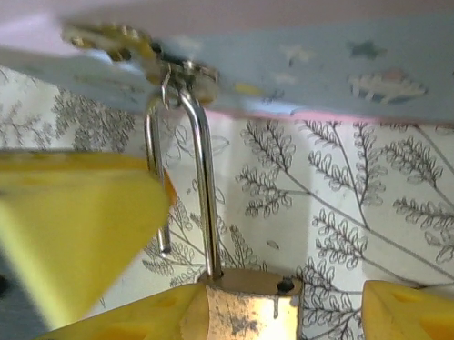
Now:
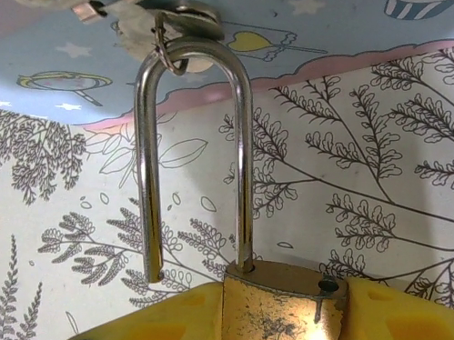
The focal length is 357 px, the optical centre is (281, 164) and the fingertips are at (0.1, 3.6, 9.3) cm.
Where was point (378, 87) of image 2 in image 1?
[379, 124]
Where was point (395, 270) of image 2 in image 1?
[357, 287]
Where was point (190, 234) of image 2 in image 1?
[200, 217]
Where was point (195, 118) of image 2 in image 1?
[222, 119]
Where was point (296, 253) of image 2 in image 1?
[280, 253]
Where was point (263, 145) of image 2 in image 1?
[272, 154]
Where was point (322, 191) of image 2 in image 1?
[312, 204]
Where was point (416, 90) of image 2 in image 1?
[410, 132]
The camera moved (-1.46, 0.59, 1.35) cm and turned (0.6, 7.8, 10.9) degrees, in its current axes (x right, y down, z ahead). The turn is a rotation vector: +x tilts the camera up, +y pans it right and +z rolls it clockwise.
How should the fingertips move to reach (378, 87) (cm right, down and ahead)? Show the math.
Match in image 1: (379, 124)
Lens distortion: small
With the camera's turn undone = (379, 124) rotated by (-0.6, -7.8, -10.9) degrees = (320, 116)
Parallax in x = 320 − 378 = -58 px
Pixels from centre = 320 − 281 = 39 px
Depth = (focal length × move right − pixels from centre × move ahead) ÷ parallax = (357 × (-1.46) − 39 × 1.35) ÷ (-58) = (-521.22 − 52.65) ÷ (-58) = -573.87 ÷ (-58) = 9.9 cm
Right of the camera = (x − centre x) × depth ÷ focal length = (378 − 281) × 9.9 ÷ 357 = 2.7 cm
Down from the camera = (y − centre y) × depth ÷ focal length = (87 − 164) × 9.9 ÷ 357 = -2.1 cm
Offset = (right, down, depth) − fingertips = (2.7, -2.1, 9.9) − (0.1, 3.6, 9.3) = (2.6, -5.7, 0.6) cm
Between the fingers? no
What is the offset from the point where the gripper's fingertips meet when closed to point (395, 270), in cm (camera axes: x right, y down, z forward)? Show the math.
Match in image 1: (357, 287)
Lens distortion: small
With the camera's turn undone = (357, 287) rotated by (-0.6, -7.8, -10.9) degrees = (329, 277)
Parallax in x = 329 − 395 = -66 px
Pixels from centre = 329 − 281 = 48 px
Depth = (focal length × move right − pixels from centre × move ahead) ÷ parallax = (357 × (-1.46) − 48 × 1.35) ÷ (-66) = (-521.22 − 64.8) ÷ (-66) = -586.02 ÷ (-66) = 8.9 cm
Right of the camera = (x − centre x) × depth ÷ focal length = (395 − 281) × 8.9 ÷ 357 = 2.8 cm
Down from the camera = (y − centre y) × depth ÷ focal length = (270 − 164) × 8.9 ÷ 357 = 2.6 cm
Offset = (right, down, depth) − fingertips = (2.8, 2.6, 8.9) − (0.1, 3.6, 9.3) = (2.7, -1.0, -0.4) cm
Between the fingers? maybe
